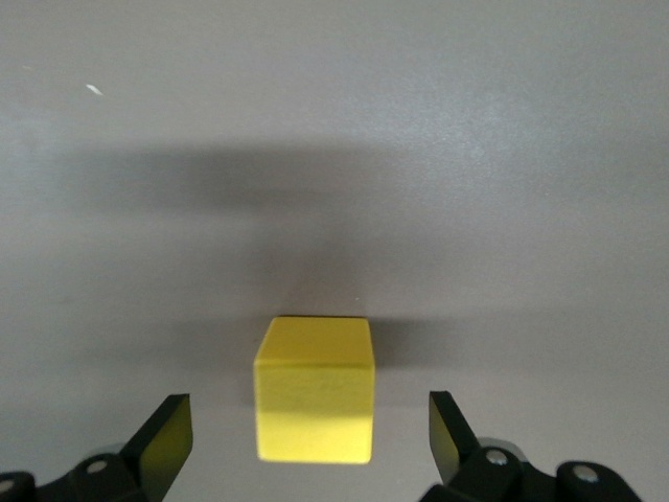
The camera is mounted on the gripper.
Input: So how far away from us is the cube at pixel 314,389 in this picture?
Output: 168 millimetres.
Input: So how far away from us is point 37,478 in this picture?
Output: 240 millimetres.
Input: So how far away from us is point 431,97 in this picture?
Output: 188 millimetres.
Input: So how far away from us is point 331,113 in this picture?
Output: 191 millimetres.
Input: So how far away from us is point 318,127 in this picture?
Output: 192 millimetres.
Input: So how far away from us is point 48,103 in this picture?
Output: 193 millimetres.
Input: Give me the range from the camera to point 448,229.
Output: 201 millimetres.
